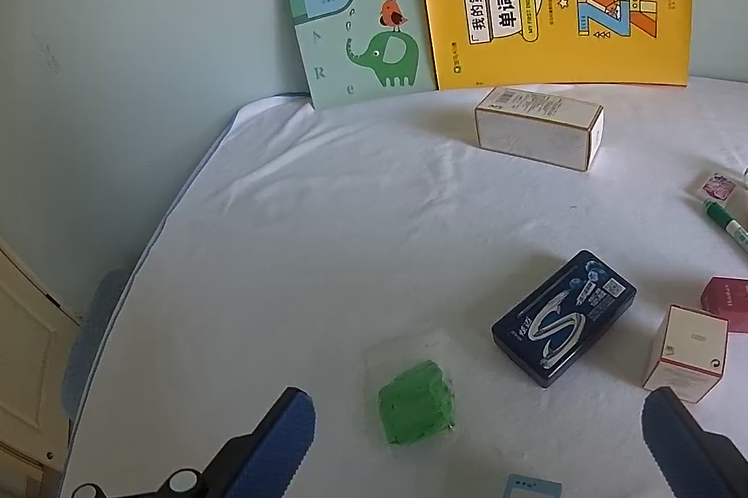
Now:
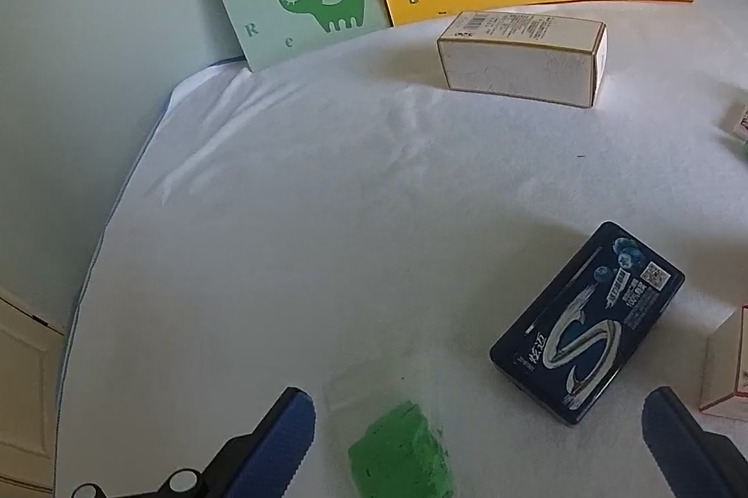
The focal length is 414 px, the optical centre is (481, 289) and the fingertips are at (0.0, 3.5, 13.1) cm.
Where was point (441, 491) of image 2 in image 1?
[446, 420]
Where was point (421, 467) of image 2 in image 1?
[434, 401]
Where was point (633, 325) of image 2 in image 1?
[594, 318]
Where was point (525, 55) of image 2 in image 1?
[539, 127]
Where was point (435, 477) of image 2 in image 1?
[443, 409]
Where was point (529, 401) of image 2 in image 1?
[516, 366]
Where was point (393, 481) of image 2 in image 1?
[411, 412]
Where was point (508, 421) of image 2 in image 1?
[499, 380]
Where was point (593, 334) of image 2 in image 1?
[565, 320]
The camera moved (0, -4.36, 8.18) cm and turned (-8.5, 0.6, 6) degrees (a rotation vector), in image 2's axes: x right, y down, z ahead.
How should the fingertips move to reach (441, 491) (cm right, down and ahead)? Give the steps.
In image 1: (446, 420)
Lens distortion: too large to triangulate
Estimated depth ≈ 16.1 cm
Right of the camera ≈ -1.7 cm
Down from the camera ≈ 8.6 cm
From the fingertips = (right, down, depth) - fingertips = (-1.7, 8.6, 16.1) - (0.0, 3.5, 13.1) = (-1.7, 5.1, 3.0) cm
Would closing now pinch that exact spot? no
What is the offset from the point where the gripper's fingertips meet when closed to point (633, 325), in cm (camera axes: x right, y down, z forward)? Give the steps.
In image 1: (594, 318)
Lens distortion: small
Without the rotation = (594, 318) rotated by (8.5, -0.6, -6) degrees = (589, 245)
Parallax in y = 245 - 325 = -80 px
Pixels from centre = 245 - 289 = -44 px
Depth = (focal length × move down - pixels from centre × move ahead) / parallax = (414 × (-4.36) - (-44) × 8.18) / (-80) = (-1805.04 - (-359.92)) / (-80) = -1445.12 / (-80) = 18.1 cm
Right of the camera ≈ 7.0 cm
Down from the camera ≈ 1.7 cm
From the fingertips = (right, down, depth) - fingertips = (7.0, 1.7, 18.1) - (0.0, 3.5, 13.1) = (7.0, -1.8, 5.0) cm
Would closing now pinch that exact spot? no
